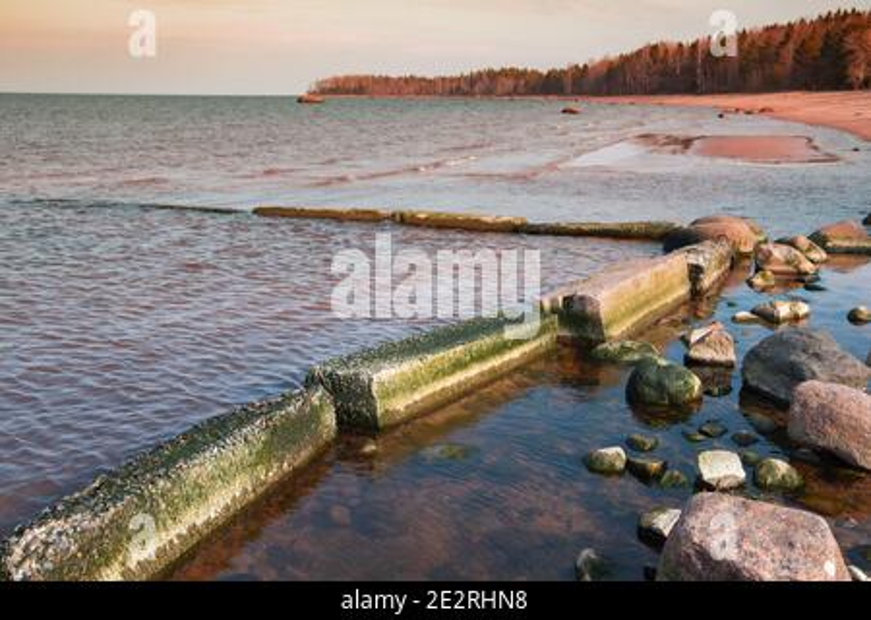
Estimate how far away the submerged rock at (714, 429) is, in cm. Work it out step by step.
Edges: (697, 429), (727, 429)
Actual size ≈ 30.0 cm
Size in pixels = 727 − 697 = 30 px
Focal length ≈ 820 px
Depth = focal length × actual size ÷ size in pixels = 820 × 30.0 ÷ 30 = 820.0 cm
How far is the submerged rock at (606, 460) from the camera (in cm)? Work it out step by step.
Edges: (584, 461), (627, 459)
Actual size ≈ 39.2 cm
Size in pixels = √((627 − 584)² + (461 − 459)²) = 43 px
Depth = focal length × actual size ÷ size in pixels = 820 × 39.2 ÷ 43 = 747.5 cm
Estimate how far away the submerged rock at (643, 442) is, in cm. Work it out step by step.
Edges: (624, 440), (657, 445)
Actual size ≈ 32.0 cm
Size in pixels = √((657 − 624)² + (445 − 440)²) = 33 px
Depth = focal length × actual size ÷ size in pixels = 820 × 32.0 ÷ 33 = 795.2 cm
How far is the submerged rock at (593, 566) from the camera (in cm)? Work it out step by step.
Edges: (574, 566), (608, 566)
Actual size ≈ 24.2 cm
Size in pixels = 608 − 574 = 34 px
Depth = focal length × actual size ÷ size in pixels = 820 × 24.2 ÷ 34 = 583.6 cm
